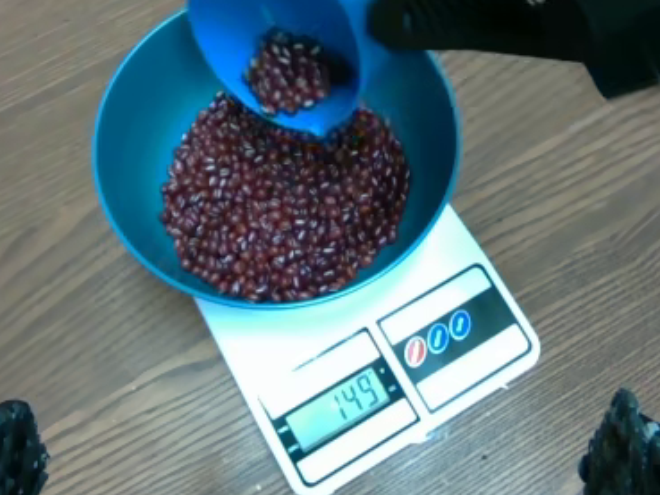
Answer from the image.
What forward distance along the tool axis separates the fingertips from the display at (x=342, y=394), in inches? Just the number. 6.5
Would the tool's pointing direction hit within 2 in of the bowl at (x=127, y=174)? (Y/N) N
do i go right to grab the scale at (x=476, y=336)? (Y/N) Y
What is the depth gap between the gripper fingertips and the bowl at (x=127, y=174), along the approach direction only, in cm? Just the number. 19.7
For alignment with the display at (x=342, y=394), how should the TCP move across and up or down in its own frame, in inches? 0.4 to the right; 5.4 down
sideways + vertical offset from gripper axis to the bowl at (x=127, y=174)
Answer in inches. 3.8 to the left; 1.1 down
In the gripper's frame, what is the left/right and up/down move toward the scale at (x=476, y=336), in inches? 3.2 to the right; 4.6 down
